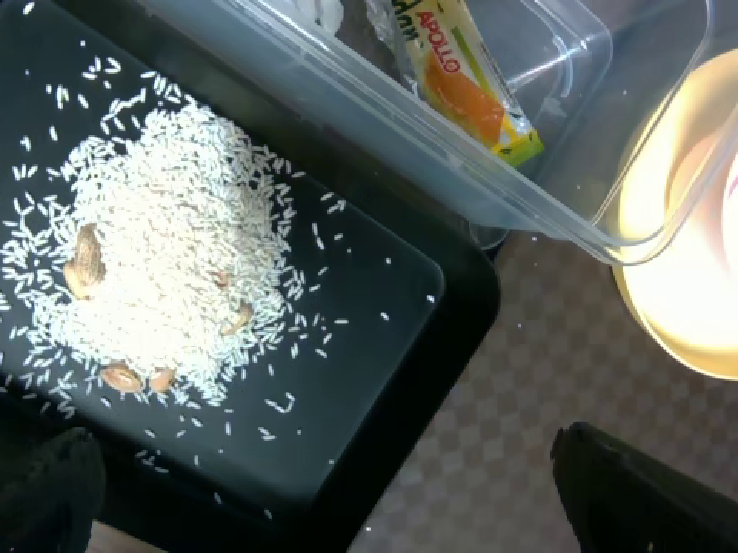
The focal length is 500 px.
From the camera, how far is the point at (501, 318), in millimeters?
284 mm
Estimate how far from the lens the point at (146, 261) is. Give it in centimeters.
22.9 cm
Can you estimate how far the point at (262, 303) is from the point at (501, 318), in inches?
5.2 in
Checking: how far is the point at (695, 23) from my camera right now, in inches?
8.7 in
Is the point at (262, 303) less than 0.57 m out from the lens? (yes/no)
yes
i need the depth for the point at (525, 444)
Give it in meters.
0.297 m
